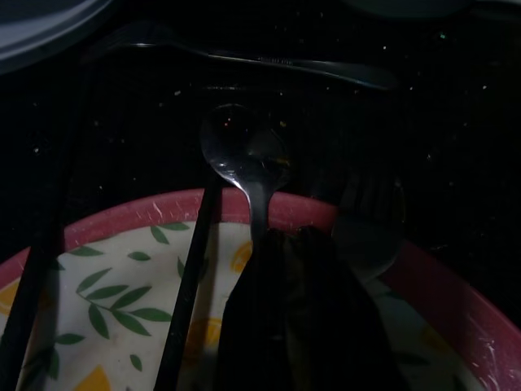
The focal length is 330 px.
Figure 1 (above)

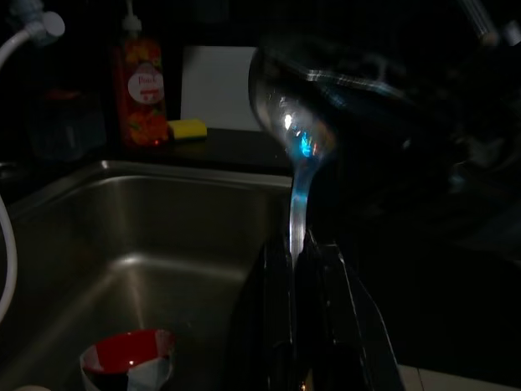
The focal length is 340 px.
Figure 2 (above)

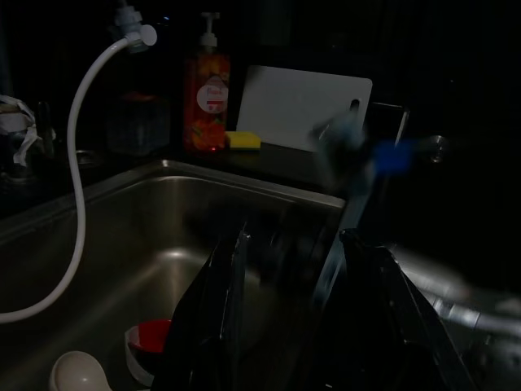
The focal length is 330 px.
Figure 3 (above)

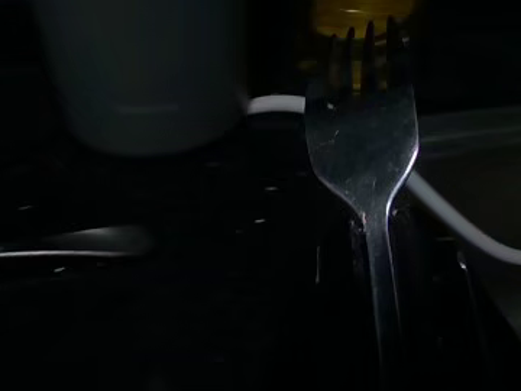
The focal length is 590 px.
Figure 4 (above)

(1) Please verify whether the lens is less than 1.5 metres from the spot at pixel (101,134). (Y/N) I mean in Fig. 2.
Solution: Y
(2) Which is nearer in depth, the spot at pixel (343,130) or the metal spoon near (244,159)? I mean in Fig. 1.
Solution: The metal spoon near (244,159)
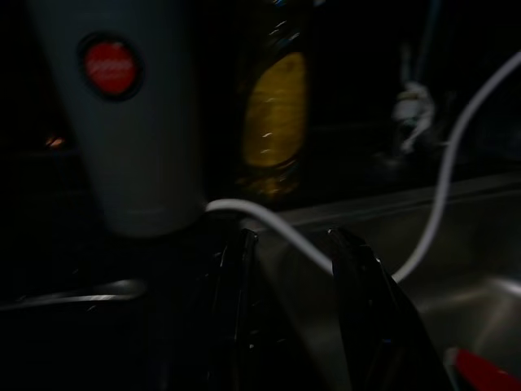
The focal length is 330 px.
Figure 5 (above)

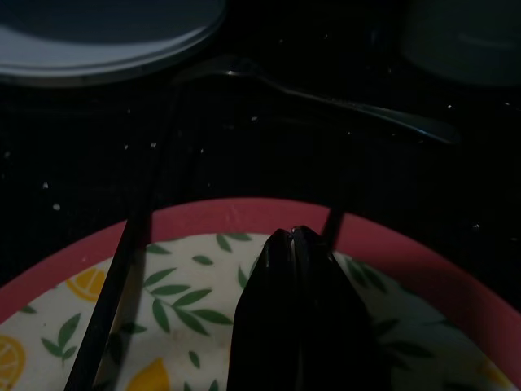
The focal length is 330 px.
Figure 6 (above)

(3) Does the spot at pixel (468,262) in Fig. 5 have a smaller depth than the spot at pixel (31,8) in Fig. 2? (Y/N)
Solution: N
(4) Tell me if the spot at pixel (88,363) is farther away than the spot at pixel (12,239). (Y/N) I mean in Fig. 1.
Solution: N
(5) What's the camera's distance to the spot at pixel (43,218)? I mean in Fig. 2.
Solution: 0.480 metres
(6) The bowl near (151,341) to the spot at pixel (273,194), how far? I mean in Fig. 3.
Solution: 0.310 metres
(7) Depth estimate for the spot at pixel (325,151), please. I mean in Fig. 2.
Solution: 0.111 metres
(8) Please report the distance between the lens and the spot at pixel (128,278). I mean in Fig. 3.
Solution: 0.568 metres
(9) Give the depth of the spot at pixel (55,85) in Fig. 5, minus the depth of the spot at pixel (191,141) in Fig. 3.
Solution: -0.427 metres
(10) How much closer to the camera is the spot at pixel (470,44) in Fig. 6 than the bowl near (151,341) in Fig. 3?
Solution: 0.248 metres
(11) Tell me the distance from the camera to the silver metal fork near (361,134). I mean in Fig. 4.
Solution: 0.109 metres
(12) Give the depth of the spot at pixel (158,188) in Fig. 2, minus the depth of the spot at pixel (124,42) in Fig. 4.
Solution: 0.329 metres
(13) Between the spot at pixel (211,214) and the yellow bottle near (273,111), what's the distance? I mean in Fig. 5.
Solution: 0.135 metres
